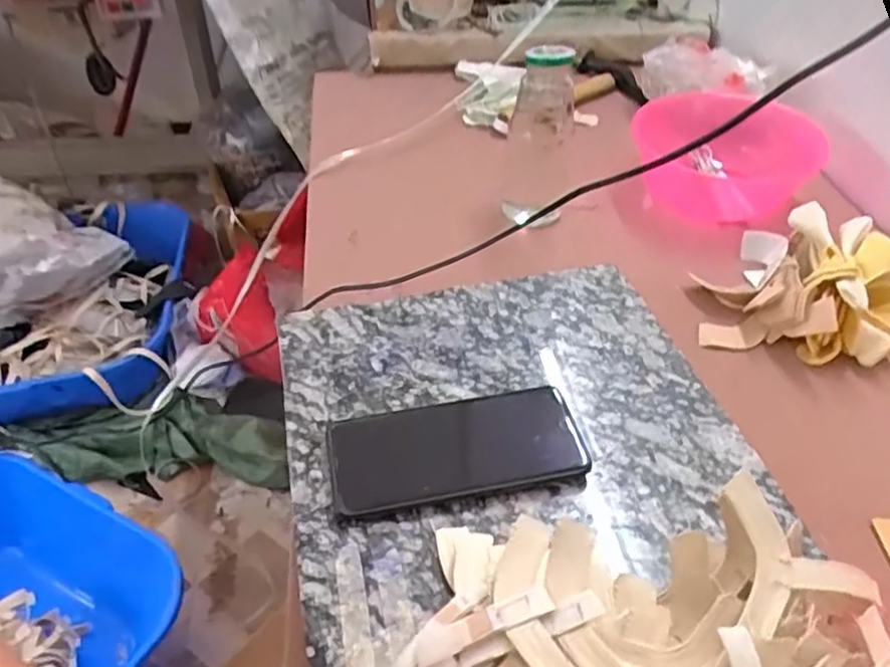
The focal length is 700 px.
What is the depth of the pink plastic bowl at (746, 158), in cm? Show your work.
Edges: (638, 154), (829, 154)
Physical span ≈ 20.3 cm
Span in pixels = 829 - 638 = 191 px
Distance = focal length * physical span / span in pixels = 700 * 20.3 / 191 = 74.4 cm
